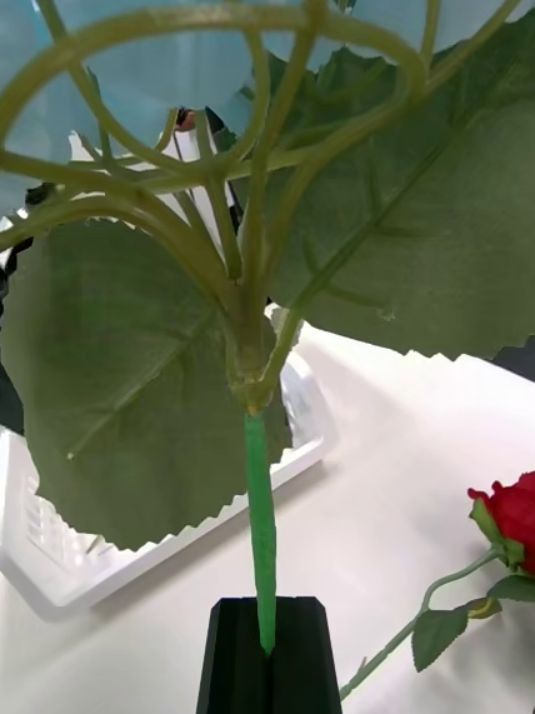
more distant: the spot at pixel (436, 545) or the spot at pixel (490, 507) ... the spot at pixel (436, 545)
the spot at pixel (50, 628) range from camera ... 51 cm
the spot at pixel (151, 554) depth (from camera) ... 50 cm
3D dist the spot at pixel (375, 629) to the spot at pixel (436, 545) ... 9 cm
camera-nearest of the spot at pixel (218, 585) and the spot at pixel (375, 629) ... the spot at pixel (375, 629)
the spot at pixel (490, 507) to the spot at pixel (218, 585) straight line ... 27 cm
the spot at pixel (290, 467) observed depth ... 53 cm
